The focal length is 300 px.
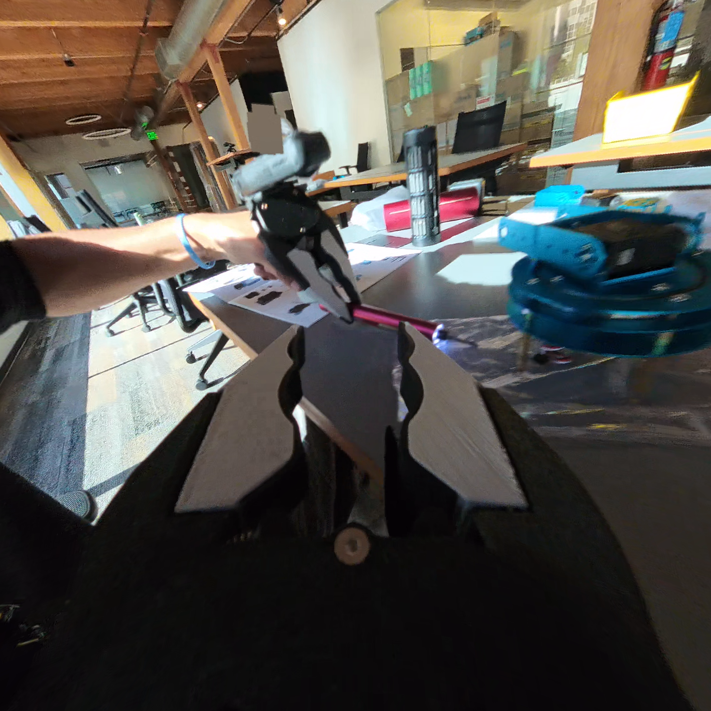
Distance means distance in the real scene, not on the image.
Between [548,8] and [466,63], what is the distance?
0.907 metres

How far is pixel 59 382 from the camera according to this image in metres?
2.106

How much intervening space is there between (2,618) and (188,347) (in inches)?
88.91

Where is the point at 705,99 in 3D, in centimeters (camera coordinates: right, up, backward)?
(382.2, 279.8, -326.0)

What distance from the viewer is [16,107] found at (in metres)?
4.807

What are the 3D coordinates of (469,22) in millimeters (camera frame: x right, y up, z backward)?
(1355, 3973, -3562)

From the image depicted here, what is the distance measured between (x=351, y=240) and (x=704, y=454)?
0.649 meters

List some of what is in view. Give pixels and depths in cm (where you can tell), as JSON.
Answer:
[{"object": "black mesh cylinder", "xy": [423, 184]}, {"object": "dark table", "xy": [423, 277], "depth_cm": 44.2}, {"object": "blue wheeled robot chassis", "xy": [607, 285], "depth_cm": 18.4}, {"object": "yellow-edged box", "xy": [646, 111], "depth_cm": 103.0}, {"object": "red screwdriver", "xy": [397, 320]}, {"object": "red roll", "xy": [442, 207]}]

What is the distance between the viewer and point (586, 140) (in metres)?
1.332

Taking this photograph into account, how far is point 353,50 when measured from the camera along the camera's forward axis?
15.404 feet

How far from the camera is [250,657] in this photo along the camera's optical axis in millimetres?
40

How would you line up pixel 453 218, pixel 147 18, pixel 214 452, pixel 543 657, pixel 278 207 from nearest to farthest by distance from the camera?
pixel 543 657, pixel 214 452, pixel 278 207, pixel 453 218, pixel 147 18

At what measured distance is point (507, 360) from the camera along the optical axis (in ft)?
0.837

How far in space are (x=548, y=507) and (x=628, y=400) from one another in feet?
0.649

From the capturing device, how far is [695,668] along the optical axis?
0.106m

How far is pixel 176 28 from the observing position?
4.476m

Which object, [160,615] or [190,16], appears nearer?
[160,615]
